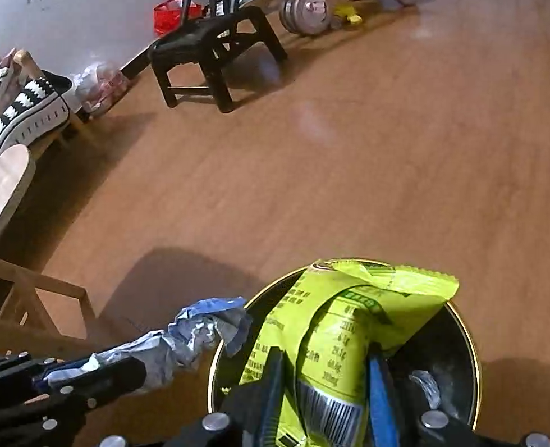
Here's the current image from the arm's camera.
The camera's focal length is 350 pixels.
The spot at pixel [509, 6] sits 111.0 centimeters from the camera.
Of the spot at pixel [288, 76] and the spot at pixel [347, 119], the lower depth value goes to the spot at pixel [347, 119].
The camera is separated from the spot at pixel [487, 49] by 90.7 centimeters.
